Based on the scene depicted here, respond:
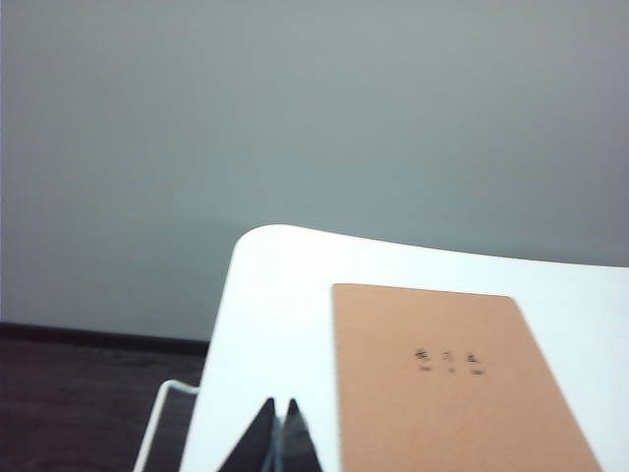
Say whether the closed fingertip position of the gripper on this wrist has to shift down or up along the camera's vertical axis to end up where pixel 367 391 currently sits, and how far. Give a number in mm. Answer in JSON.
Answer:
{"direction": "down", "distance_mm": 77}

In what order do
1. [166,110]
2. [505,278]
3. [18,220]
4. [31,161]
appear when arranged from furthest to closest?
1. [18,220]
2. [31,161]
3. [166,110]
4. [505,278]

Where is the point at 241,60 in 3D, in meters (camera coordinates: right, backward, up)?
(-0.130, -0.716, 0.283)

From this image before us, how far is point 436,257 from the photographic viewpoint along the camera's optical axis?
0.48 metres

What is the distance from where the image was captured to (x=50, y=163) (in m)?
0.84

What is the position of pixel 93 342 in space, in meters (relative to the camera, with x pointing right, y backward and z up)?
(-0.588, -1.152, -0.271)

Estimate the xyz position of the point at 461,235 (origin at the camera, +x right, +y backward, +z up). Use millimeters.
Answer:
(284, -916, 3)

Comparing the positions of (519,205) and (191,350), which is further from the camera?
(191,350)

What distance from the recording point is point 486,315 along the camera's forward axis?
0.41 metres

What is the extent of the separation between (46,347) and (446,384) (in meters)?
1.14

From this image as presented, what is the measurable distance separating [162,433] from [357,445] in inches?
33.88

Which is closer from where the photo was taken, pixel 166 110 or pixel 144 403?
pixel 166 110

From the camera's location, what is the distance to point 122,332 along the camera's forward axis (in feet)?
3.70

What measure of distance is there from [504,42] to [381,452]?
641mm

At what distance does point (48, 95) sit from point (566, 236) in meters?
1.00

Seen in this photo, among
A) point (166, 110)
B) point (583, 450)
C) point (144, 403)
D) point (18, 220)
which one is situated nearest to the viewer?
point (583, 450)

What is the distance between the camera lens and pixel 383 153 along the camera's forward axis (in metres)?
0.81

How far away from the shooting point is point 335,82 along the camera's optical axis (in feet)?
2.41

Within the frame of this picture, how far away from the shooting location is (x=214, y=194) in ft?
2.85

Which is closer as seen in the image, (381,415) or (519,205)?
(381,415)

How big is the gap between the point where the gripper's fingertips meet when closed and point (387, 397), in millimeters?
256

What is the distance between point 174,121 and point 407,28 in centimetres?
41.6

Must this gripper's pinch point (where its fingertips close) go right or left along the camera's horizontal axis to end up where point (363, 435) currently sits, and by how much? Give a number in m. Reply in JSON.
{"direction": "right", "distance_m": 0.037}

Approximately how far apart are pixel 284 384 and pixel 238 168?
0.57 metres

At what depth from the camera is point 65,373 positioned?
109.5 cm

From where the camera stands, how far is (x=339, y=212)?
2.916 ft

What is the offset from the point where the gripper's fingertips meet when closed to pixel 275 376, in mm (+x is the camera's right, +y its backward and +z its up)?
(-27, -244, -68)
